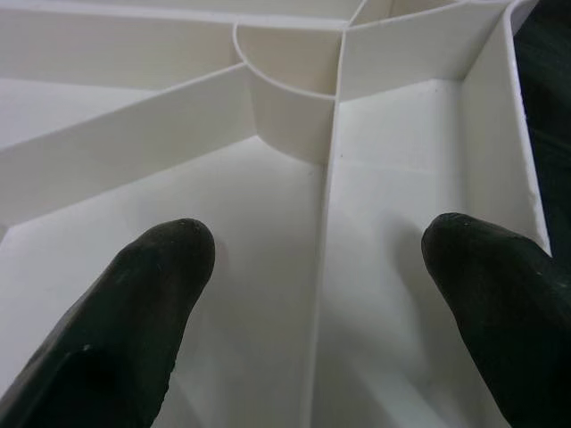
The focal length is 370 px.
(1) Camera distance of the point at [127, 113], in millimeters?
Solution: About 116 mm
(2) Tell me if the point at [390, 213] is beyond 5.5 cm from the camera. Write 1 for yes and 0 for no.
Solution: 1
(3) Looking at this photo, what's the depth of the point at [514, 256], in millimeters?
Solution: About 66 mm
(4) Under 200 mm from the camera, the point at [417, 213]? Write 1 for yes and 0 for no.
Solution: 1
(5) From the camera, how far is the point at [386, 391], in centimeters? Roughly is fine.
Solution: About 9 cm
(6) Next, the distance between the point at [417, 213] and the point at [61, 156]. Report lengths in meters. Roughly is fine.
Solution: About 0.12 m
